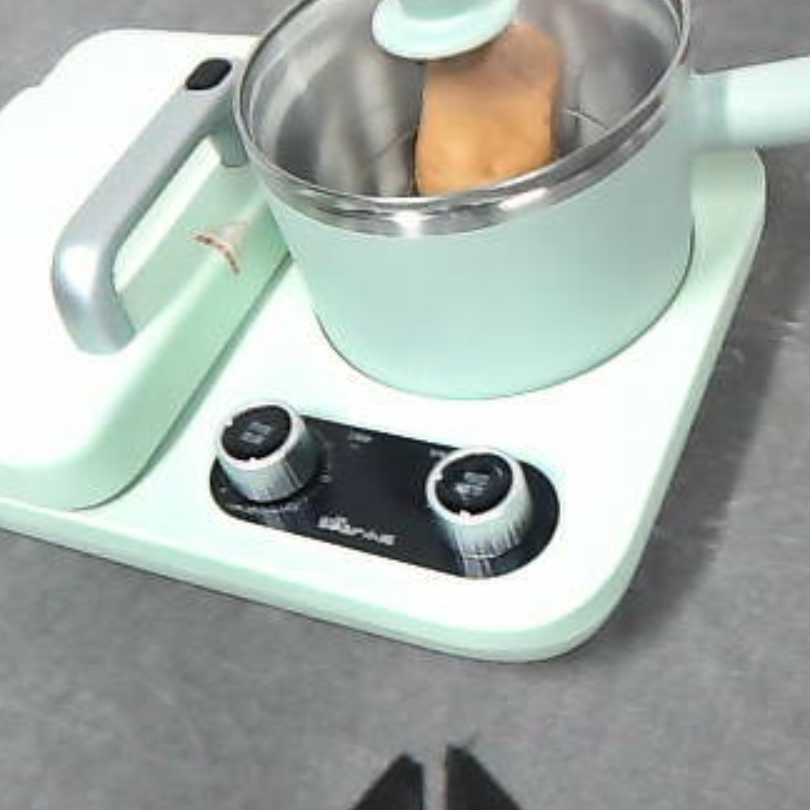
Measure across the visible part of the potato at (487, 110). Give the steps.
Actual size ~ 4.6 cm
Edge pixels: (423, 105), (555, 116)
Size in the image = sqrt((555 - 423)**2 + (116 - 105)**2) = 132 px
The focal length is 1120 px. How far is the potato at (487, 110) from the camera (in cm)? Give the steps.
Distance = focal length * actual size / size in the image = 1120 * 4.6 / 132 = 39.0 cm
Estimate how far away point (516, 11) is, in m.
0.368
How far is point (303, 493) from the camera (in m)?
0.404
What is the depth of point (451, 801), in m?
0.108
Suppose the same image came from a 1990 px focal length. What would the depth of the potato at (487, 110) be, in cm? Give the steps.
Distance = focal length * actual size / size in the image = 1990 * 4.6 / 132 = 69.3 cm
